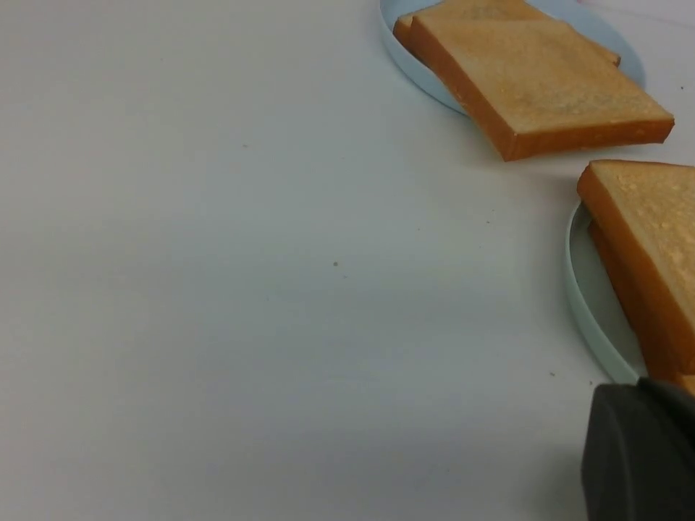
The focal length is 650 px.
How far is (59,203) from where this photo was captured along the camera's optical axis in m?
0.276

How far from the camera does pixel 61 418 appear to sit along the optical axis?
21.6 cm

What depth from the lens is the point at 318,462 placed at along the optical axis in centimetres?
22.3

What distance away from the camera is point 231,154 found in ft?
1.050

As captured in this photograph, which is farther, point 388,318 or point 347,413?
point 388,318

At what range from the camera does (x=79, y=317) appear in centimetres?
24.2

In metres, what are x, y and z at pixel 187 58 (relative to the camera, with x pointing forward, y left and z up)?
(0.365, 0.087, 0.110)

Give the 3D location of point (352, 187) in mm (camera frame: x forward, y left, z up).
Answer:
(322, -2, 36)

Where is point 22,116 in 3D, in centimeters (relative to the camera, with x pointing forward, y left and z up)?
(30.7, 14.7, 6.5)

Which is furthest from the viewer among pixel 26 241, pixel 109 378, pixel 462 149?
pixel 462 149

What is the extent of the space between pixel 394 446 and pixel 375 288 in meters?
0.074

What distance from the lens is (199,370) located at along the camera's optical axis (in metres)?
0.237

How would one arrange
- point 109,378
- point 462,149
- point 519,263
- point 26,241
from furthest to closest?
point 462,149, point 519,263, point 26,241, point 109,378

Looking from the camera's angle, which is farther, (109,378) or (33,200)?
(33,200)

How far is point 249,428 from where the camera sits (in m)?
0.226

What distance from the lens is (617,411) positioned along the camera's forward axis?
102mm

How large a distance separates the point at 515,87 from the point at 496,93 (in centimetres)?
1.6

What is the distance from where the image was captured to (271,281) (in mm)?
272

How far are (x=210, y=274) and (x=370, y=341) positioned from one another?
0.230ft

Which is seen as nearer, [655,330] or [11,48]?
[655,330]

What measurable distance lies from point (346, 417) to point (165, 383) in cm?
6.4

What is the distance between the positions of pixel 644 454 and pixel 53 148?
0.279 metres
